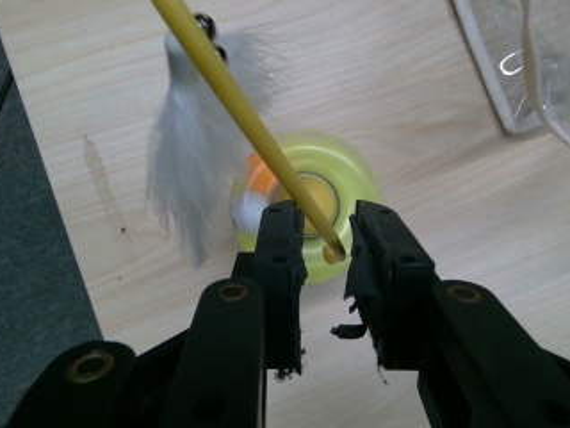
Operator: what is distance of the white feather tuft at (187, 173) to the camera
Answer in a sentence.
Robot: The white feather tuft at (187, 173) lies at roughly 26.8 cm from the camera.
Operator: Which of the spot at (417, 138) and the spot at (4, 318) is at the greater distance from the camera? Answer in a sentence.
Robot: Looking at the spot at (417, 138) and the spot at (4, 318), the one further back is the spot at (4, 318).
Operator: please estimate depth for the spot at (303, 36)
Answer in a sentence.
Robot: The range from the camera to the spot at (303, 36) is 27.8 cm.
Operator: please estimate depth for the spot at (129, 188)
Answer in a sentence.
Robot: The depth of the spot at (129, 188) is 26.3 cm.
Operator: I'd like to know the distance between the spot at (417, 138) and the spot at (303, 36). Answer in a sentence.
Robot: Measured point to point, the spot at (417, 138) and the spot at (303, 36) are 11.1 cm apart.
Operator: The spot at (569, 270) is how far from the camera? Answer in a sentence.
Robot: Seen from the camera, the spot at (569, 270) lies at a depth of 28.6 cm.
Operator: The white feather tuft at (187, 173) is how far from the spot at (303, 123)? Answer in a sentence.
Robot: Measured in 3D, the distance from the spot at (303, 123) to the white feather tuft at (187, 173) is 8.8 cm.
